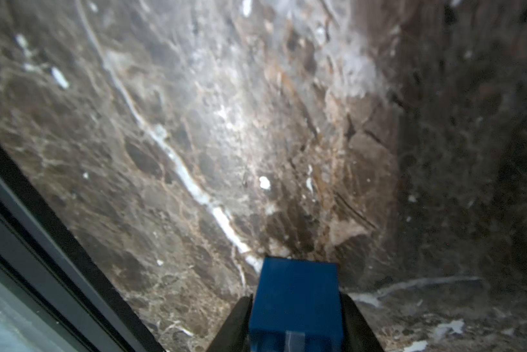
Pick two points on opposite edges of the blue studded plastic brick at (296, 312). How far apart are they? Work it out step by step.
Real size ≈ 3.2 cm
Edge pixels: (252, 308), (341, 317)
Size in the image = sqrt((341 - 252)^2 + (317 - 308)^2) = 89 px
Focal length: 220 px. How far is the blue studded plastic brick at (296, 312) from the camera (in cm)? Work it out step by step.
Distance = focal length * real size / size in the image = 220 * 3.2 / 89 = 7.9 cm
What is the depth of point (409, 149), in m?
0.070
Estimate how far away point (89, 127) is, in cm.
7.6
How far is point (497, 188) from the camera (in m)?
0.073
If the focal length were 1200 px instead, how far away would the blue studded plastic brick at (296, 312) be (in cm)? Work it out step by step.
Distance = focal length * real size / size in the image = 1200 * 3.2 / 89 = 43.1 cm
